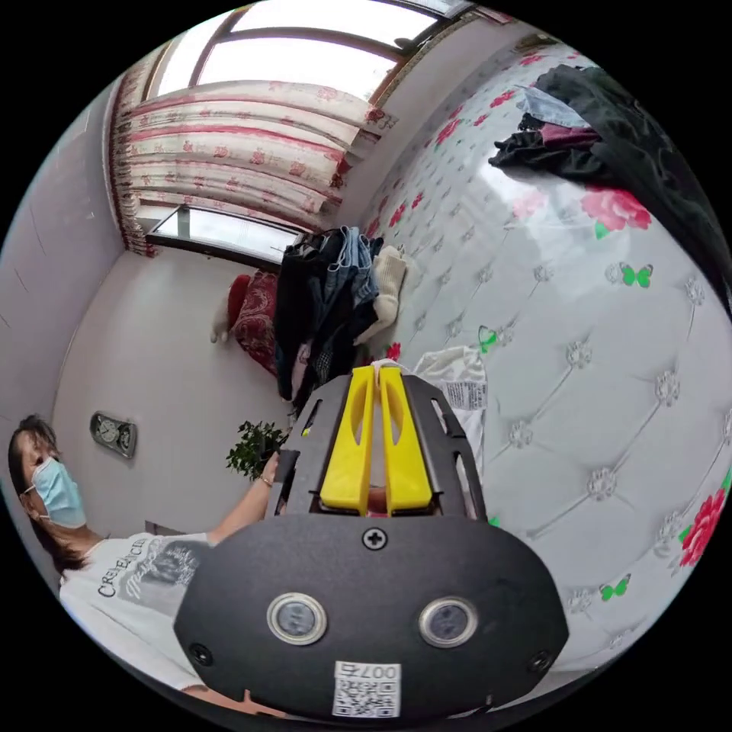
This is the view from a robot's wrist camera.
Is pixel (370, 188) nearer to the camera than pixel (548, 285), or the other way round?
pixel (548, 285)

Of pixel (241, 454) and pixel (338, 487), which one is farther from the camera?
pixel (241, 454)

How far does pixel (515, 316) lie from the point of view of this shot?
30.0 centimeters

